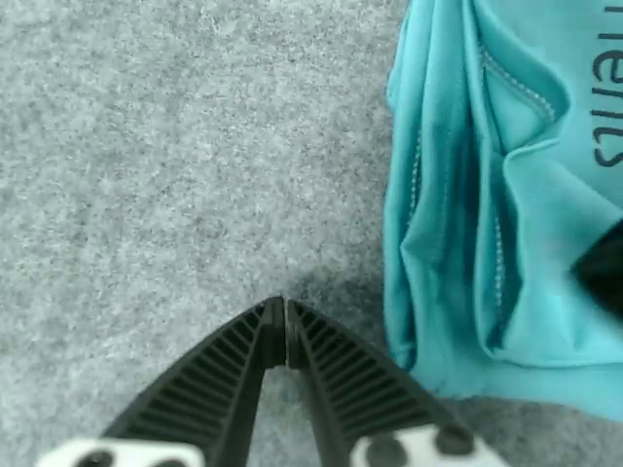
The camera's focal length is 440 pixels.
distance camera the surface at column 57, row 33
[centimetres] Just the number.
15.3

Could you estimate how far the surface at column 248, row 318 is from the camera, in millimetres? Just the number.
117

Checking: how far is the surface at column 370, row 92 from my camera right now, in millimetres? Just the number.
159

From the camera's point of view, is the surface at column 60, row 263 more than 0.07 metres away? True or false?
True.

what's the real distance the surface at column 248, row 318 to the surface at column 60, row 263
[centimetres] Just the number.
7.3

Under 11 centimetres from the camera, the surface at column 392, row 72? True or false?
False.

